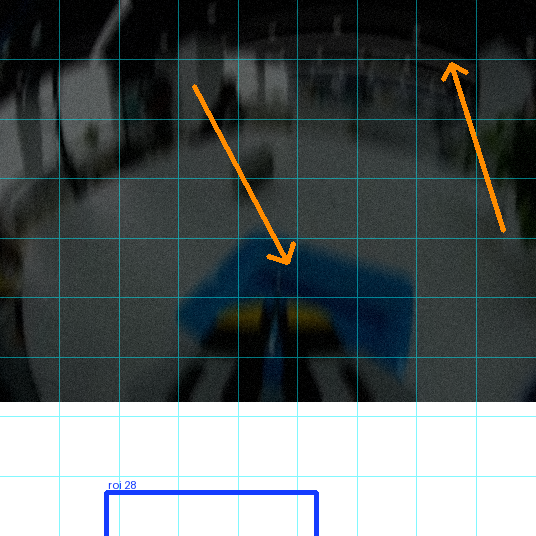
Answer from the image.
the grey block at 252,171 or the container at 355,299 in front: The container.
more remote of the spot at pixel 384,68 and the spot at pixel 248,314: The spot at pixel 384,68.
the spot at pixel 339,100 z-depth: 4091 mm.
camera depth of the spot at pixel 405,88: 3336 mm.
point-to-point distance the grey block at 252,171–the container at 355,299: 281 mm.
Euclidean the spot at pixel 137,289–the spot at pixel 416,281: 351 mm.
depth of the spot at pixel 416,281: 186 mm.
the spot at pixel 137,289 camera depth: 193 mm.
